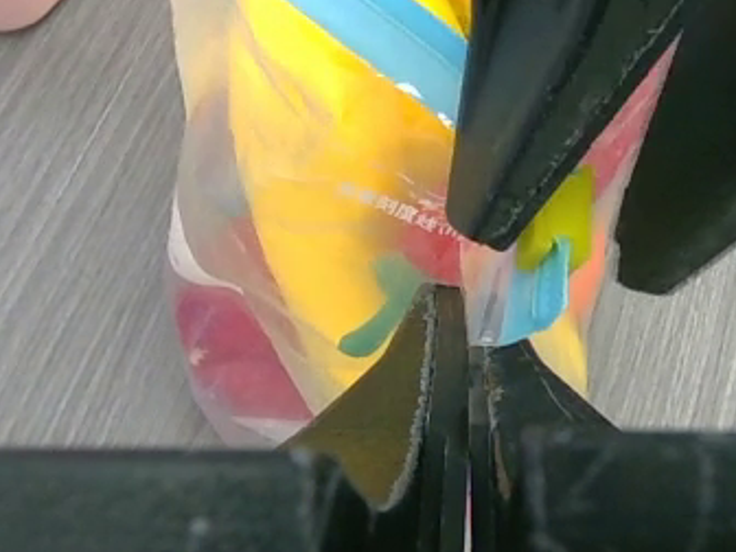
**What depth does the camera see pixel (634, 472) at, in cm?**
3.3 centimetres

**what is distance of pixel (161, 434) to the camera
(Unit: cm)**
35.8 centimetres

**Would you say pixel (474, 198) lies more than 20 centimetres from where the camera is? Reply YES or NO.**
NO

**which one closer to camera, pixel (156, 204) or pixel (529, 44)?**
Pixel (529, 44)

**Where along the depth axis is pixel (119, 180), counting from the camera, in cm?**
39.5 centimetres

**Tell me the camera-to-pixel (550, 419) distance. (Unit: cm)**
9.0 centimetres

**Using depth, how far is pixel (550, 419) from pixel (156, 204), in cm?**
32.2 centimetres

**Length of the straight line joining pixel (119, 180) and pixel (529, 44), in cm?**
32.8 centimetres

